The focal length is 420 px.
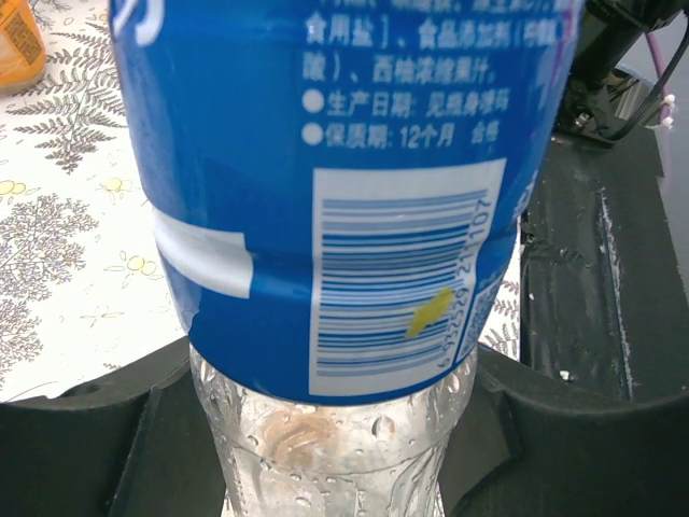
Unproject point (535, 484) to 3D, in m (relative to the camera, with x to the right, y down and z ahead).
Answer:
(0.030, 0.034, 0.064)

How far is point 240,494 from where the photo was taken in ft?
0.31

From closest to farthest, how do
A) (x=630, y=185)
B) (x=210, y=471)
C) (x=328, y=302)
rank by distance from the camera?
(x=328, y=302) < (x=210, y=471) < (x=630, y=185)

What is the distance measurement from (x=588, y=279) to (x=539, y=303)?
48 mm

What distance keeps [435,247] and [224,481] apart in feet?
0.30

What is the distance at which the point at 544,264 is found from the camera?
293 mm

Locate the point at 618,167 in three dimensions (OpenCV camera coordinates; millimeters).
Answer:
(243, -82, 359)

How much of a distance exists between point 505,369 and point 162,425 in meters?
0.07

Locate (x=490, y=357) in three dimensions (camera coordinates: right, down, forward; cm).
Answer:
(3.5, 2.1, 9.6)

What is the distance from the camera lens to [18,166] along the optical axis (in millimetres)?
259

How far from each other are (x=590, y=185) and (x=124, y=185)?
350mm

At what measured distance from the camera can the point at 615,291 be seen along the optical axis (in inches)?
11.41

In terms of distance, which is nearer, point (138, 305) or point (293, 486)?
point (293, 486)

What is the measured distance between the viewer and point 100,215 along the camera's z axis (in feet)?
0.82

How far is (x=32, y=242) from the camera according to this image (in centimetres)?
23.5

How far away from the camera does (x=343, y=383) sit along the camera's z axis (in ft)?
0.19

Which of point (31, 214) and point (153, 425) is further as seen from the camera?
point (31, 214)

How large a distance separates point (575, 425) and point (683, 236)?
0.37m

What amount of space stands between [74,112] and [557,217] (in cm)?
35.6

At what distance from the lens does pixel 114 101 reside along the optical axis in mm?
298

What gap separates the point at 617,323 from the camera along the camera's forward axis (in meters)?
0.28

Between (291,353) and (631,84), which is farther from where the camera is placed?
(631,84)

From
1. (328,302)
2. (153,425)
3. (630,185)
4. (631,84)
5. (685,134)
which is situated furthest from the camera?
(631,84)
